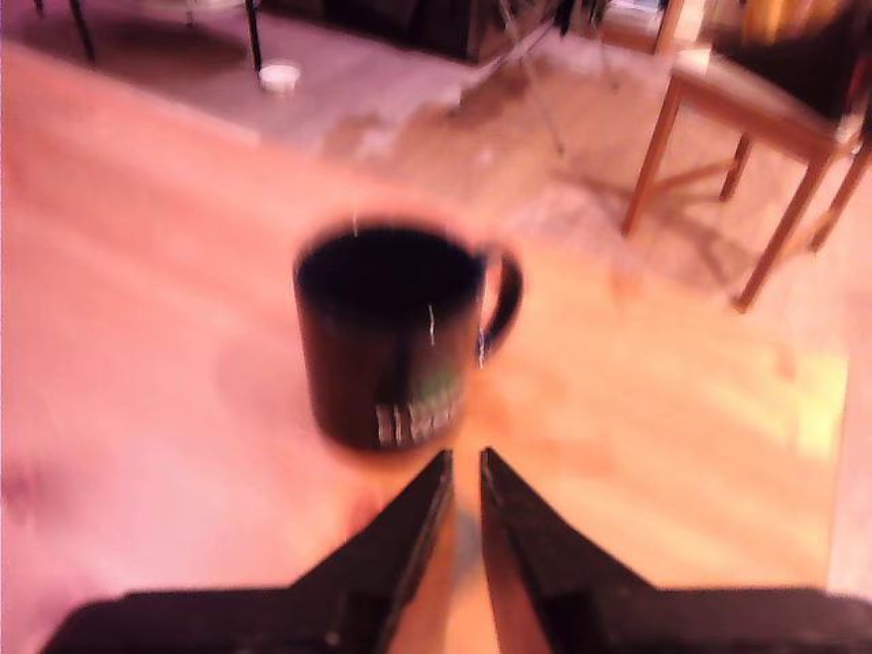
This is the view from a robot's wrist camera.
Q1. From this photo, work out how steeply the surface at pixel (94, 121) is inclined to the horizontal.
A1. about 0 deg

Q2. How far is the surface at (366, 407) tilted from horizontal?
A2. about 89 deg

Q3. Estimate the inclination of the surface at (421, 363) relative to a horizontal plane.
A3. about 89 deg

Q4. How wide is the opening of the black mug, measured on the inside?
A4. about 7.6 centimeters

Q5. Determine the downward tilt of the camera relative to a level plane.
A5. about 44 deg

